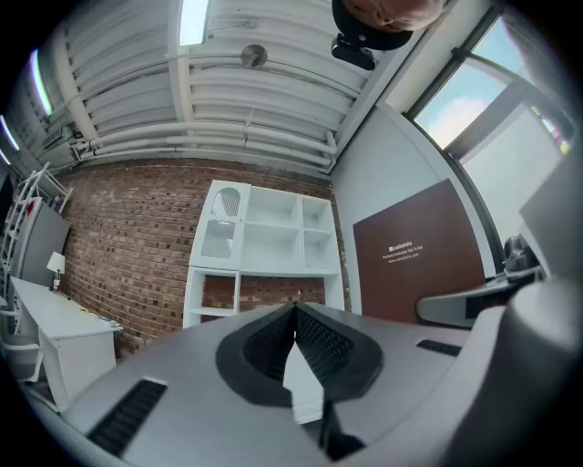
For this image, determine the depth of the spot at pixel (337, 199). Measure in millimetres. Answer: 1654 mm
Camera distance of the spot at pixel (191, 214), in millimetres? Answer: 1100 mm
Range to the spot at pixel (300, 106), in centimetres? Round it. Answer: 123 cm
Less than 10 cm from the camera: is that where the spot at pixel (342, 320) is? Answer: yes
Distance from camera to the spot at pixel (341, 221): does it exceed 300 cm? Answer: no
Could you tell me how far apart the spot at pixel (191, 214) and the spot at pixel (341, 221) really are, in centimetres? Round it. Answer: 157 cm
